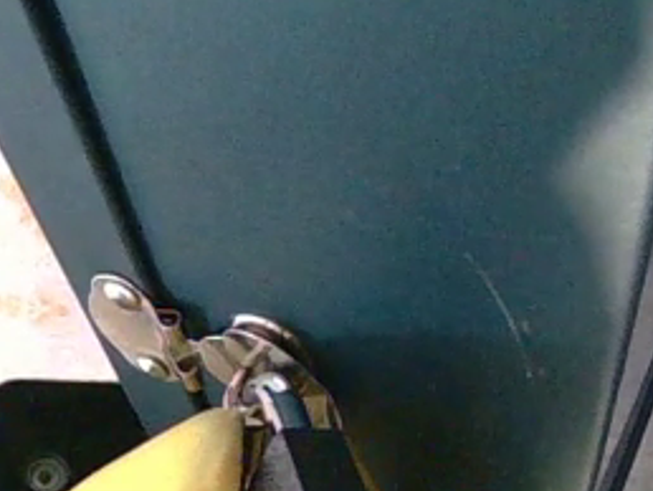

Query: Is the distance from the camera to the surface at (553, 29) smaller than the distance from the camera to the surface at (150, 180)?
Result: Yes
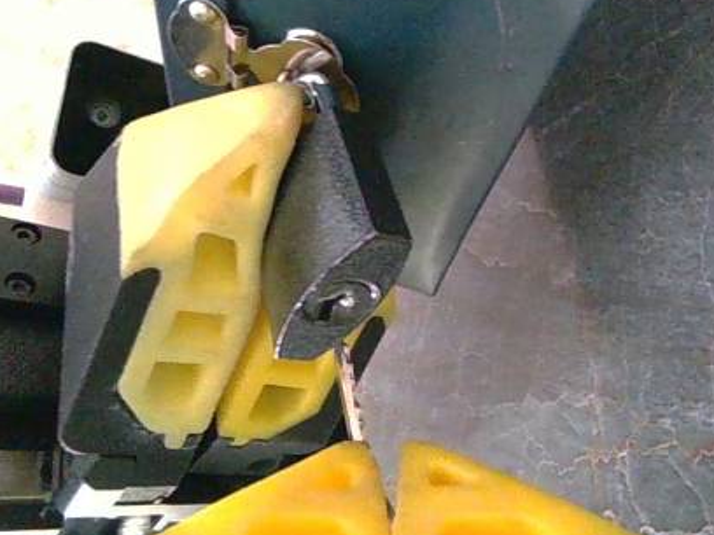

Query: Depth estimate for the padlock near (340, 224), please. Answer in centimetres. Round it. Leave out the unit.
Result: 10
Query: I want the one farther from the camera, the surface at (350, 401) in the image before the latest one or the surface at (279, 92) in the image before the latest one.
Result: surface at (350, 401) in the image before the latest one
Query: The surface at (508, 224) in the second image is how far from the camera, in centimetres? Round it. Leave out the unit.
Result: 23
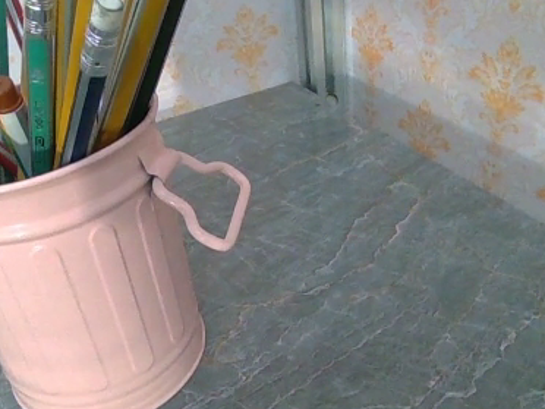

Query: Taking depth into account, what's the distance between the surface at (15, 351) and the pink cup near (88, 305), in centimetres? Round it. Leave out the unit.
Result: 4
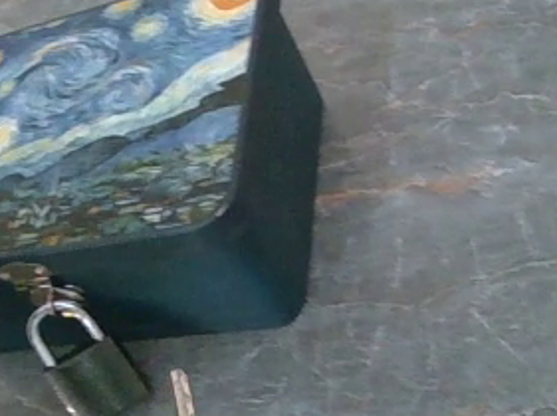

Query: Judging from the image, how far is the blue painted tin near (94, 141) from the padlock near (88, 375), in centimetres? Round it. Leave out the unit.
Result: 9
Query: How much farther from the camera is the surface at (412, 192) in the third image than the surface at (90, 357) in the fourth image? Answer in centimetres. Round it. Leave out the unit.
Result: 6
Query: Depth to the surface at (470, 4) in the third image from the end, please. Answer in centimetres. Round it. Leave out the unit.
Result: 10
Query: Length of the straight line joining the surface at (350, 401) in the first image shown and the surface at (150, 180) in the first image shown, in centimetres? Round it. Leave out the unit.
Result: 4
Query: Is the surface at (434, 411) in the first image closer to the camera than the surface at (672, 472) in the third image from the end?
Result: Yes
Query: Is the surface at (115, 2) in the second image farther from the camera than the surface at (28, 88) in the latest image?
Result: Yes
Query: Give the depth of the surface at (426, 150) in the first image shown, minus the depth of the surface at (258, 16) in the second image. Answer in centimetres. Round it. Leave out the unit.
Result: -3
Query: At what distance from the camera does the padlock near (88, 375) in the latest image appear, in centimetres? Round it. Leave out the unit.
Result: 29
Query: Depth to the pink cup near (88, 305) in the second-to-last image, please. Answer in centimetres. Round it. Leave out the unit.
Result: 19
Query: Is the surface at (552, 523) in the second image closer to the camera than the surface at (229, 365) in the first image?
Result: Yes
